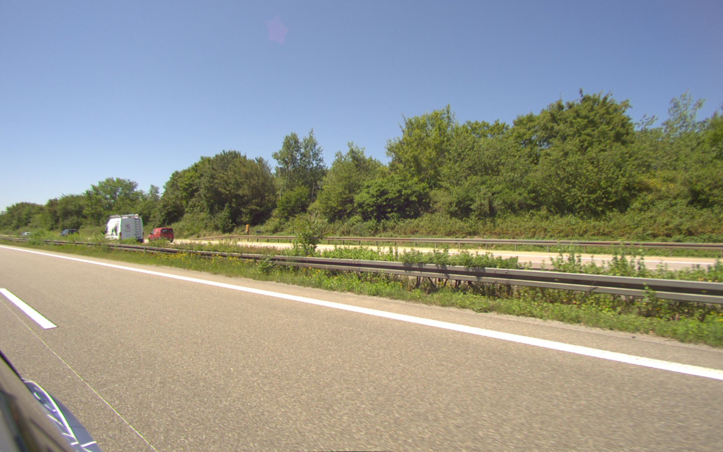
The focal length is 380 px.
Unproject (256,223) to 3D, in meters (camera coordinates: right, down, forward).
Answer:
(-14.22, -0.10, 53.84)

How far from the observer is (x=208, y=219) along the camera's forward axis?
60.8 m

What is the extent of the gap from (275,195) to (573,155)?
3827 cm

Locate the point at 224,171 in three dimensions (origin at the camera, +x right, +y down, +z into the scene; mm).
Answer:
(-20333, -8056, 57998)

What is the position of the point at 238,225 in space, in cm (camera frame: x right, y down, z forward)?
(-1765, 7, 5632)

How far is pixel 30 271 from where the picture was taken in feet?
47.0

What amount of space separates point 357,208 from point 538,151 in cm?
1855

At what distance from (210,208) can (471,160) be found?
42.9m

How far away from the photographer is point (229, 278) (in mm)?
11729

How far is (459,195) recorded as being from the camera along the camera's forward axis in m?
33.3

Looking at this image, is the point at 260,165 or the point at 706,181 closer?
the point at 706,181

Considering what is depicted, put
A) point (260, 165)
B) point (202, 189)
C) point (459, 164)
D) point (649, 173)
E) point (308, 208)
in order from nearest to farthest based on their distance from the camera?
point (649, 173)
point (459, 164)
point (308, 208)
point (260, 165)
point (202, 189)

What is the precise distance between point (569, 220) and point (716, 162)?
31.1 feet

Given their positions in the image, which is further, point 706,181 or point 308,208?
point 308,208

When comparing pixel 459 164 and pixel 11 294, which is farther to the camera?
pixel 459 164

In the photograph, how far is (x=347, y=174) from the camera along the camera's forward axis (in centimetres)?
4215

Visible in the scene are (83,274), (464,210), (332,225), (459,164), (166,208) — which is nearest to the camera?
(83,274)

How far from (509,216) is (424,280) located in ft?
75.9

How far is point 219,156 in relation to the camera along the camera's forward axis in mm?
59411

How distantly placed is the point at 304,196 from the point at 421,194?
1898 cm

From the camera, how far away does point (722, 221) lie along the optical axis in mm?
21862

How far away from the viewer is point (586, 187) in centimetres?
2725

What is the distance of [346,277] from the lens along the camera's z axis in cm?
1027
